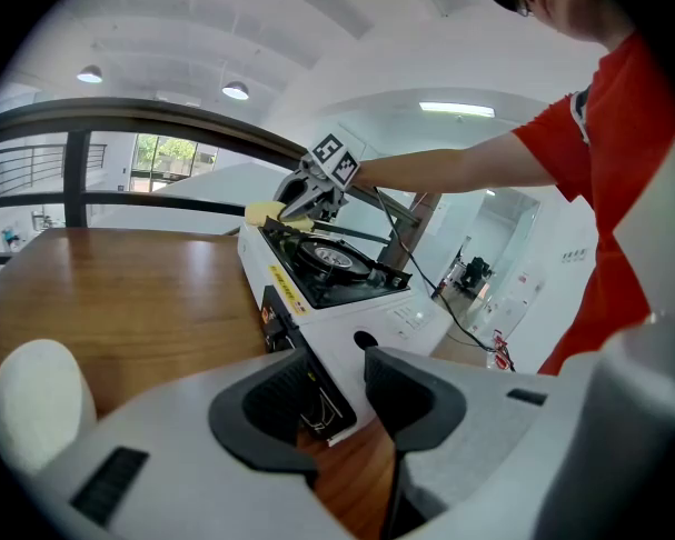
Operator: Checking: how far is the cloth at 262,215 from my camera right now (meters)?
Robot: Somewhere near 0.294 meters.
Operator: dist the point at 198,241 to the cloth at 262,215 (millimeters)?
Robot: It's about 178 millimeters.
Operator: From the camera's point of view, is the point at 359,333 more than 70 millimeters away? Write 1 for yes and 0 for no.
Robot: 1
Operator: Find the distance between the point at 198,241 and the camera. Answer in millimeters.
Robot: About 312 millimeters from the camera.
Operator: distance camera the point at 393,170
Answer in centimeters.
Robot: Its depth is about 30.3 centimeters.
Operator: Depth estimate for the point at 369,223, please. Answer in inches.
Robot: That's 146.1 inches.
